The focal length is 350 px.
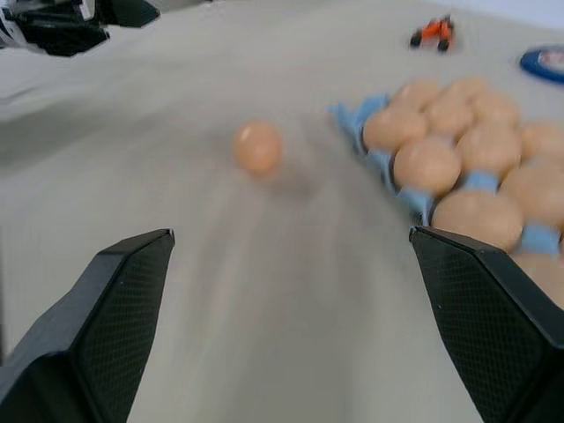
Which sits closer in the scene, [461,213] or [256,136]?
[461,213]

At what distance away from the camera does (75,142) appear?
0.326m

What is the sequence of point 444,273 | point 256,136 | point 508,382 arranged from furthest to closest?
point 256,136, point 444,273, point 508,382

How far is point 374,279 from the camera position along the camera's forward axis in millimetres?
208

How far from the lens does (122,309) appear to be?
0.220 ft

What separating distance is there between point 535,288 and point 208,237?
19.5 centimetres

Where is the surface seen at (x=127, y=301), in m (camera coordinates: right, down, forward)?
(-0.030, 0.019, 0.069)

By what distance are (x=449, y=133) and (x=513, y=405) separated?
234mm

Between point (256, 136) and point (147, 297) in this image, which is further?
point (256, 136)

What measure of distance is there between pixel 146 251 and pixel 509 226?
0.603 feet

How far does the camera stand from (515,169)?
0.216 metres

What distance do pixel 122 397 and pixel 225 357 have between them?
0.113m

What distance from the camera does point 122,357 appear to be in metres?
0.066

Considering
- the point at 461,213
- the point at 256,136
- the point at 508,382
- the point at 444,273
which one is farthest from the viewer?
the point at 256,136

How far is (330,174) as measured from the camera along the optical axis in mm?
283

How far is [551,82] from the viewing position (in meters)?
0.415

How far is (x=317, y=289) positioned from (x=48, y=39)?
12.18 inches

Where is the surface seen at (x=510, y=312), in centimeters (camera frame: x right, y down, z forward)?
(4.2, 1.9, 6.2)

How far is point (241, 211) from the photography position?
25.2 centimetres

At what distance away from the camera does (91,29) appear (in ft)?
0.975

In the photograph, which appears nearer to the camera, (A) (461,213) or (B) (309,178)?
(A) (461,213)

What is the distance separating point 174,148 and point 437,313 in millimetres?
275

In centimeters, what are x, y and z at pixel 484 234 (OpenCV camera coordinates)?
(11.1, 1.4, 18.4)
